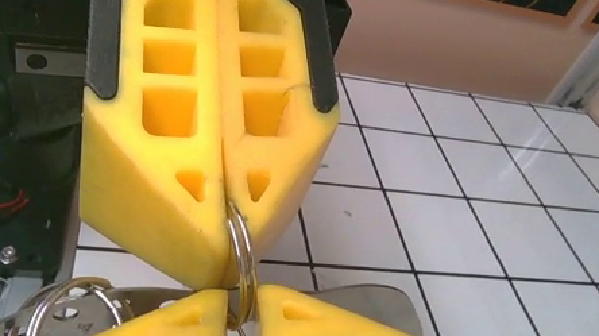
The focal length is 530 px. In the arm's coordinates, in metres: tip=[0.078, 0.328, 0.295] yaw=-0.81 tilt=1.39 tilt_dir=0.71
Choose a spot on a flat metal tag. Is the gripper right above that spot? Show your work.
Flat metal tag: pixel (365, 296)
Spot straight below the gripper: (241, 315)
Error right in the image ≈ 0.184 m
Error up in the image ≈ 0.215 m
Image right, in the arm's axes = (cos(yaw), sin(yaw)) = (cos(-0.81), sin(-0.81)) = (0.689, -0.724)
Image up, in the arm's axes = (-sin(yaw), cos(yaw)) = (0.724, 0.689)
Move = error right · image right + error up · image up = 0.184 · (0.689, -0.724) + 0.215 · (0.724, 0.689) = (0.282, 0.015) m
Goal = tip + move = (0.078, 0.328) + (0.282, 0.015) = (0.360, 0.343) m
Distance to move = √(0.282² + 0.015²) = 0.282 m
Lined up (within 0.02 m)? 0.282 ≥ 0.02, so no
